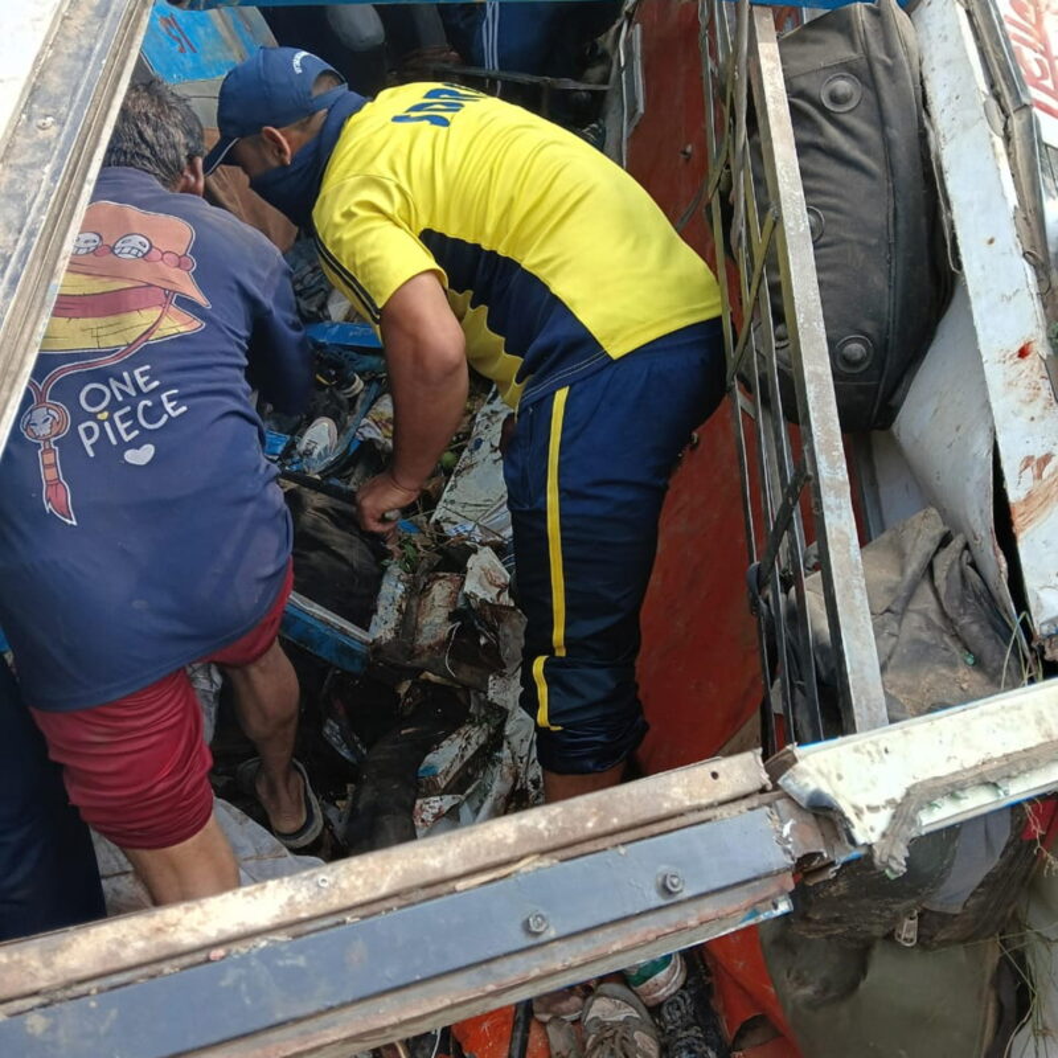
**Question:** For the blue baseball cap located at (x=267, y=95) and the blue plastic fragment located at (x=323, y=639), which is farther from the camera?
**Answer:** the blue plastic fragment

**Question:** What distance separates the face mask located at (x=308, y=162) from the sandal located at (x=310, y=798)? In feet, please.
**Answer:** 3.9 ft

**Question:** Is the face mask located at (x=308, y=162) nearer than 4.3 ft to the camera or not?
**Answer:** no

